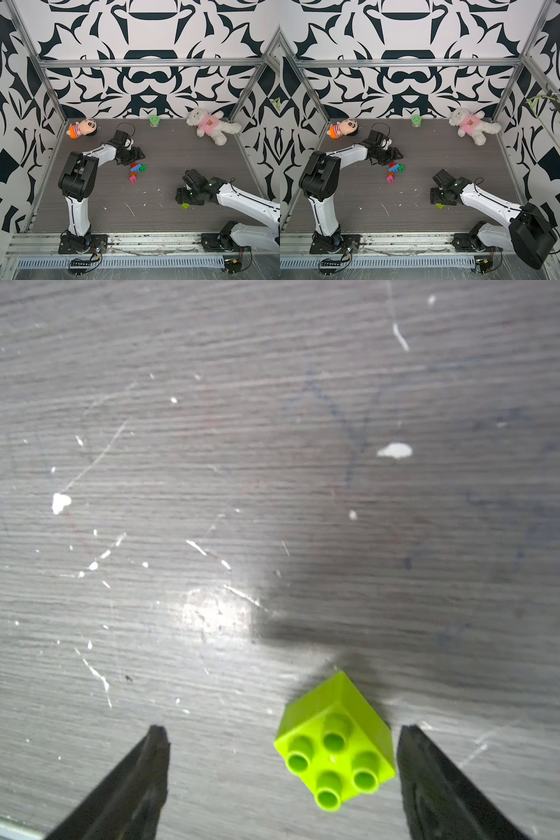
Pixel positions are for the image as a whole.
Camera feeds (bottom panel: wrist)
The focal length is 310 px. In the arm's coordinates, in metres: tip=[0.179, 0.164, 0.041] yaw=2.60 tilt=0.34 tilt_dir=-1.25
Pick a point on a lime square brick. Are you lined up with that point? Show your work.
Lime square brick: at (335, 745)
Spot straight below the gripper: (306, 704)
Gap right in the picture ≈ 0.012 m
Gap up in the picture ≈ -0.008 m
Picture right, in the arm's axes = (cos(yaw), sin(yaw)) = (cos(2.60), sin(2.60)) = (-0.857, 0.516)
Picture up, in the arm's axes = (-sin(yaw), cos(yaw)) = (-0.516, -0.857)
Move = gap right × picture right + gap up × picture up = 0.012 × (-0.857, 0.516) + (-0.008) × (-0.516, -0.857) = (-0.006, 0.013) m
Target = tip + move = (0.179, 0.164) + (-0.006, 0.013) = (0.173, 0.177) m
Distance to move = √((-0.006)² + 0.013²) = 0.014 m
Lined up (within 0.02 m)? 0.014 < 0.02, so yes
